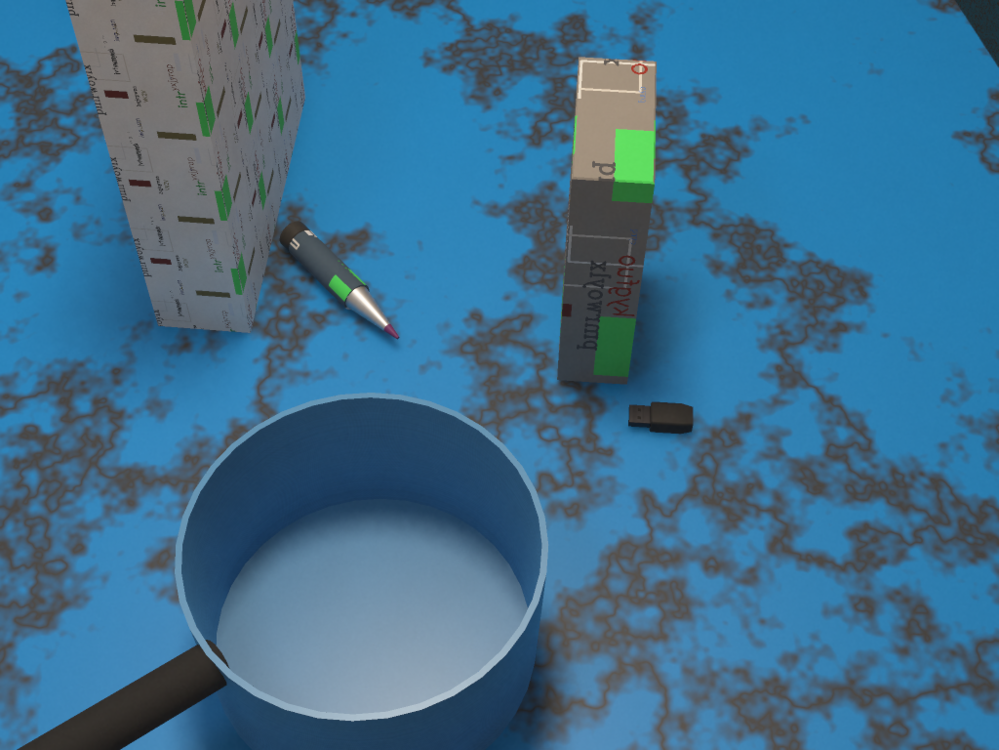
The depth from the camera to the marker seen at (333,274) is 87.4 cm.
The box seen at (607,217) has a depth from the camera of 73.8 cm.
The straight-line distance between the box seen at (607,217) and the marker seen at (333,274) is 20.4 cm.
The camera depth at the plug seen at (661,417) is 82.6 cm.
